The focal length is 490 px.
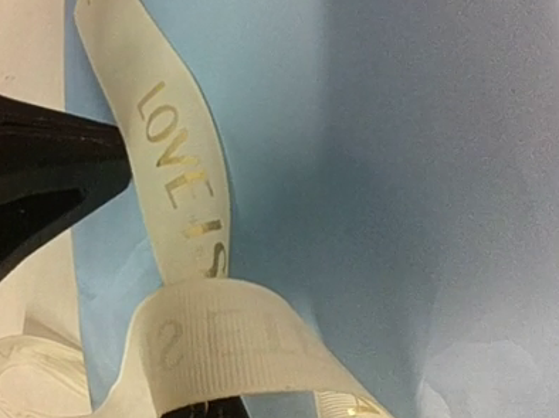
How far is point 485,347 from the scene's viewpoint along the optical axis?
99 millimetres

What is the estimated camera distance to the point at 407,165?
0.312ft

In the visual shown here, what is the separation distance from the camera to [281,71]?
102mm

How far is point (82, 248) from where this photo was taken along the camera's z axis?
158mm

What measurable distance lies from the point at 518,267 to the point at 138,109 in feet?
0.320

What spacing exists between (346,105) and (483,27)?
0.032 metres

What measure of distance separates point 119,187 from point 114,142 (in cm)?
1.4

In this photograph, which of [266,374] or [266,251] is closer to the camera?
[266,374]

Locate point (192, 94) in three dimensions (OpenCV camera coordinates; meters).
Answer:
(-0.021, -0.028, 0.113)

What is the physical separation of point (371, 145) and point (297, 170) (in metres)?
0.017

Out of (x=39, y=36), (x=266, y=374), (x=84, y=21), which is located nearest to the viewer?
(x=266, y=374)

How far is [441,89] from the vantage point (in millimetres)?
89

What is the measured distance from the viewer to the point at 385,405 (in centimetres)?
10.8

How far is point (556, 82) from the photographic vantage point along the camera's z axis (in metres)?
0.084

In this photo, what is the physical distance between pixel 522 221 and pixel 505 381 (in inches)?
1.46

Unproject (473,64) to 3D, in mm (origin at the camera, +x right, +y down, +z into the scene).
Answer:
(38, -27, 87)

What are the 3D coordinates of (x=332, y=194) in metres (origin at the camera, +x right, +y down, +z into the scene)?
(0.011, -0.003, 0.103)

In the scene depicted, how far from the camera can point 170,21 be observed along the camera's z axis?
0.117 m

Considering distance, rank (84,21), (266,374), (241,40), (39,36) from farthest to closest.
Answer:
(39,36) → (84,21) → (241,40) → (266,374)

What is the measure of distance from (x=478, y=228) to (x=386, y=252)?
20 mm

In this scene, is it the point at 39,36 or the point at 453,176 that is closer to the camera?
the point at 453,176

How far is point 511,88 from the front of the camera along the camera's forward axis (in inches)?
3.40

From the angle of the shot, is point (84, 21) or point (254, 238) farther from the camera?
point (84, 21)
